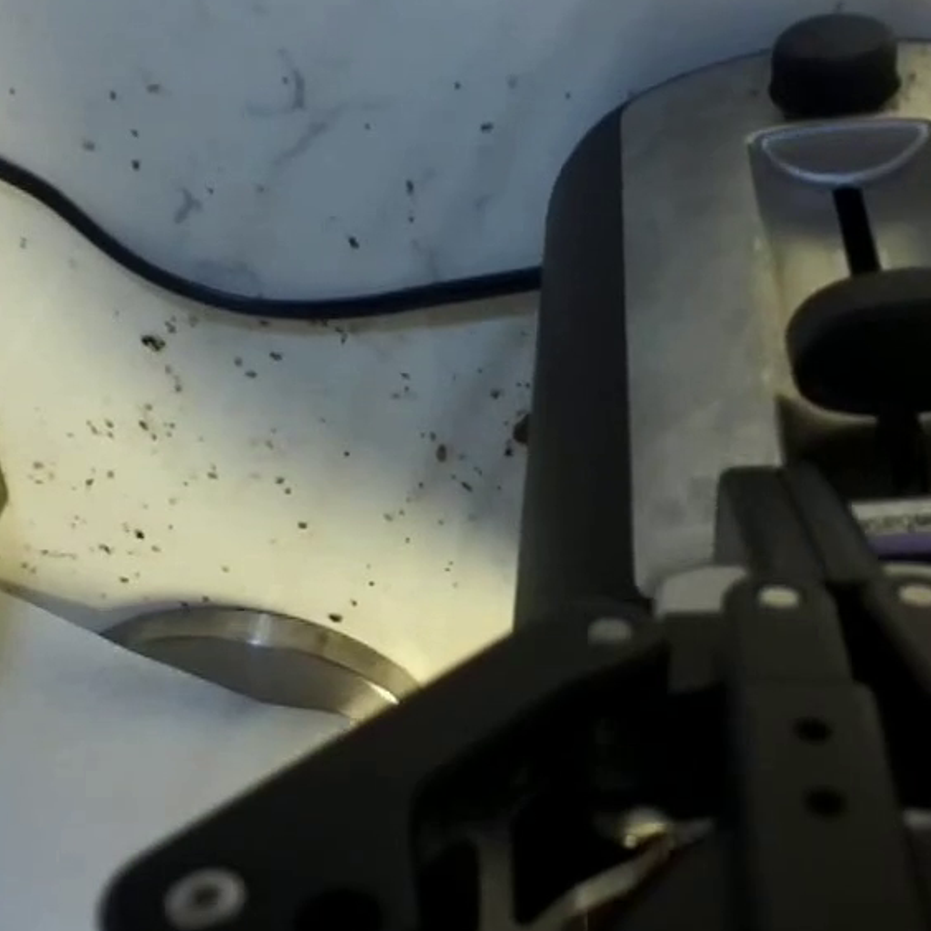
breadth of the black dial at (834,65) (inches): 1.1
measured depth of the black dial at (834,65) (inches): 10.5
